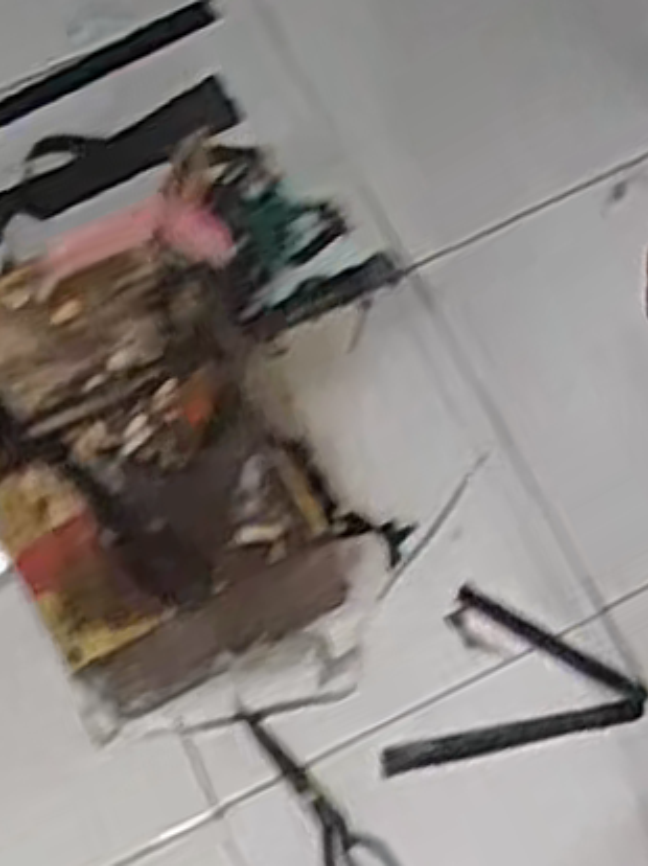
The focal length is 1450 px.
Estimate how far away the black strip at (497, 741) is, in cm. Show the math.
Opposite edges: (381, 764), (644, 704)
Physical span ≈ 24.9 cm
Span in pixels = √((644 - 381)² + (764 - 704)²) = 270 px
Depth = focal length × physical span / span in pixels = 1450 × 24.9 / 270 = 133.7 cm
